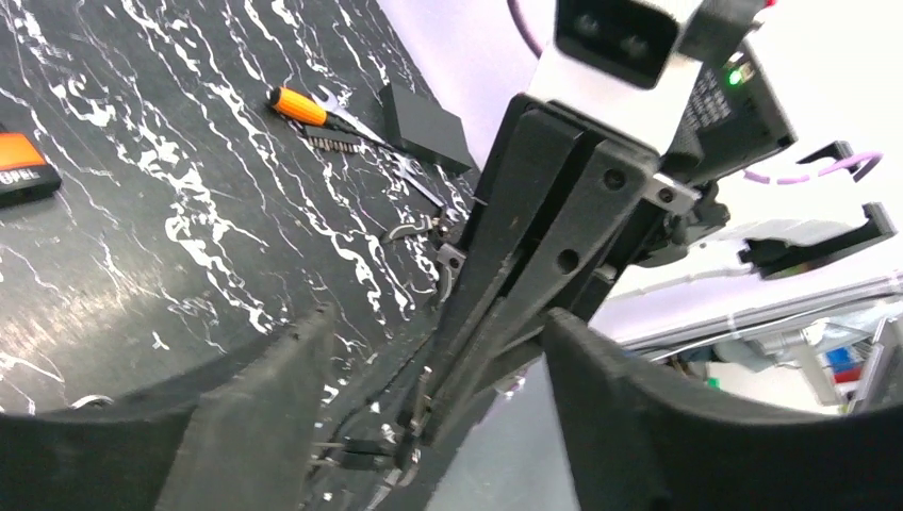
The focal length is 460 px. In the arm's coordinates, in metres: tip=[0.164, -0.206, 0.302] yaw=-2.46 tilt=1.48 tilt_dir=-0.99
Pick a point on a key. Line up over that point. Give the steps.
Key: pixel (422, 408)
Spot straight below the gripper: (133, 436)
Error right in the image ≈ 0.017 m
Error up in the image ≈ -0.022 m (measured parallel to the ground, though from here the point appears above the landing spot)
Image right, in the arm's axes = (cos(yaw), sin(yaw)) = (cos(-2.46), sin(-2.46)) = (-0.777, -0.630)
Image up, in the arm's axes = (-sin(yaw), cos(yaw)) = (0.630, -0.777)
Move = error right * image right + error up * image up = 0.017 * (-0.777, -0.630) + (-0.022) * (0.630, -0.777) = (-0.027, 0.006) m
New position = tip + move = (0.164, -0.206) + (-0.027, 0.006) = (0.137, -0.200) m
Distance to move = sqrt((-0.027)^2 + 0.006^2) = 0.028 m
Lined up before moving (within 0.02 m)? 0.028 >= 0.02, so no
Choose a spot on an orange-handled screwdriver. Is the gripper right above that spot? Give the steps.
Orange-handled screwdriver: pixel (293, 103)
Spot straight below the gripper: (133, 436)
Error right in the image ≈ 0.040 m
Error up in the image ≈ 0.358 m
Image right, in the arm's axes = (cos(yaw), sin(yaw)) = (cos(-2.46), sin(-2.46)) = (-0.777, -0.630)
Image up, in the arm's axes = (-sin(yaw), cos(yaw)) = (0.630, -0.777)
Move = error right * image right + error up * image up = 0.040 * (-0.777, -0.630) + 0.358 * (0.630, -0.777) = (0.194, -0.303) m
New position = tip + move = (0.164, -0.206) + (0.194, -0.303) = (0.358, -0.509) m
Distance to move = sqrt(0.194^2 + (-0.303)^2) = 0.360 m
Lined up (within 0.02 m)? 0.360 >= 0.02, so no
